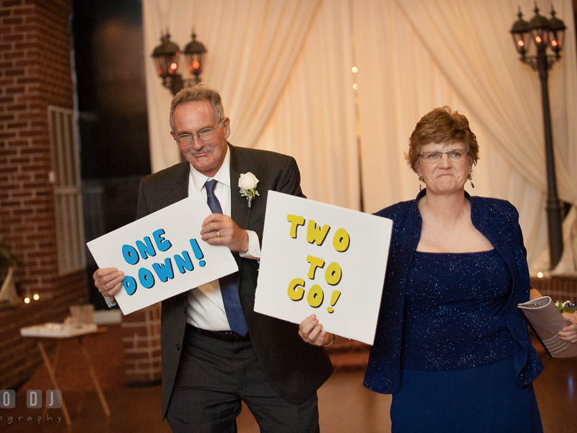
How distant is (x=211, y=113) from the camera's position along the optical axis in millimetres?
2087

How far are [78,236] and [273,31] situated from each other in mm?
3308

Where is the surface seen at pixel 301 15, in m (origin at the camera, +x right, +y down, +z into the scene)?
(0.13, -2.13, 6.10)

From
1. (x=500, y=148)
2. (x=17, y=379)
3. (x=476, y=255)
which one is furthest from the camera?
(x=500, y=148)

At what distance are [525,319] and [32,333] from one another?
11.3ft

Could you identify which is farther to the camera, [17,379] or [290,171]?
[17,379]

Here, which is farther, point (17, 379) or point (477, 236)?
point (17, 379)

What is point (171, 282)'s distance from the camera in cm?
207

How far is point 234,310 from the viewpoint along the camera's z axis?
82.8 inches

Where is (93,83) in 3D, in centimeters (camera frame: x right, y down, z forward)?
(-236, -162, 692)

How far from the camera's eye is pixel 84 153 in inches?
274

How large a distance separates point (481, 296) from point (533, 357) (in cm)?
28

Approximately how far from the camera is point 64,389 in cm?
490

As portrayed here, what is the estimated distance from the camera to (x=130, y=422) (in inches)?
160

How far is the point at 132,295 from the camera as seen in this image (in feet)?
6.94

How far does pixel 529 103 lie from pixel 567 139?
0.52m

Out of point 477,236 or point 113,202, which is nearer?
point 477,236

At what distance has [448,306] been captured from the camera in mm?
1992

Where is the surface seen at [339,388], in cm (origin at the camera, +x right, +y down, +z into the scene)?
(40, 135, 451)

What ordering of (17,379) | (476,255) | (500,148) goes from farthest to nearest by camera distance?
1. (500,148)
2. (17,379)
3. (476,255)

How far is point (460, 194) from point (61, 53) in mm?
5834

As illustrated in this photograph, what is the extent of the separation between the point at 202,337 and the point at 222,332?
9 centimetres

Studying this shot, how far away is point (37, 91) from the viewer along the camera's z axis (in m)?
5.85
